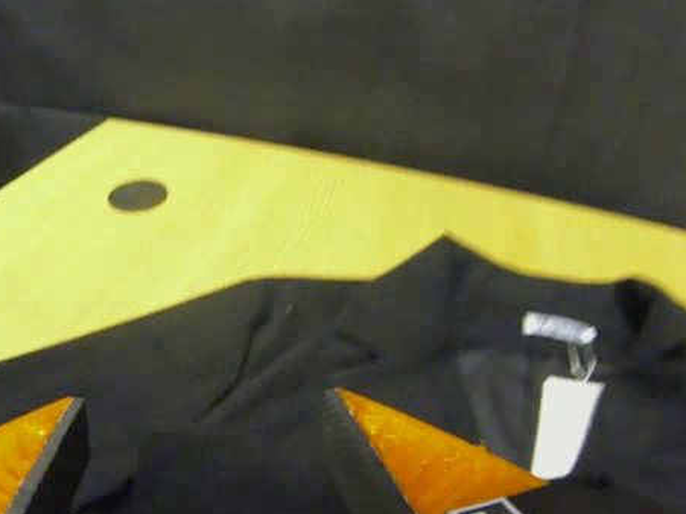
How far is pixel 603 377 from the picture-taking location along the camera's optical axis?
0.926 feet

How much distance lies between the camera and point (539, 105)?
47.2 centimetres

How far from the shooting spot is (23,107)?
0.619 m

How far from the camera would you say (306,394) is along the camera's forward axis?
0.862 ft

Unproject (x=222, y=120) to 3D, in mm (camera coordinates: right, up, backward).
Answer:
(-137, 187, -569)

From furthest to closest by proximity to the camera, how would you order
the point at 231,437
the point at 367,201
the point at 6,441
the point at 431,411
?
the point at 367,201 → the point at 431,411 → the point at 231,437 → the point at 6,441

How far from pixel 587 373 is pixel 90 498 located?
294 mm

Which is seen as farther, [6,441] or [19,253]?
[19,253]

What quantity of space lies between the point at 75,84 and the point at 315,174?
1.256ft

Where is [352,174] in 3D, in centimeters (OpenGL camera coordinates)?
(1.2, 9.4, -50.0)

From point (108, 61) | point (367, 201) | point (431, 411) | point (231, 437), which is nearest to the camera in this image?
point (231, 437)

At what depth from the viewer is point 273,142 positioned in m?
0.571

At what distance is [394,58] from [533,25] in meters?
0.154

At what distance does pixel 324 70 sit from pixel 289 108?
66mm

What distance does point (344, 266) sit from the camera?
37.5 cm

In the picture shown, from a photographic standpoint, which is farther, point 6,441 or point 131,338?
point 131,338

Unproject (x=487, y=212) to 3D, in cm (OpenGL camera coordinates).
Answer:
(13.9, 4.6, -46.2)

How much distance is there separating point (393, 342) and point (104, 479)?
0.183 metres

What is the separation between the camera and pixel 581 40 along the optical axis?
41.9cm

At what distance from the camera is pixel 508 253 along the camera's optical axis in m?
0.411

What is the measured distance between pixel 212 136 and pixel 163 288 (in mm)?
294

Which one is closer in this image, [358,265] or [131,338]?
[131,338]

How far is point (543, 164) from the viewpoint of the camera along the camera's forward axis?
1.662 ft
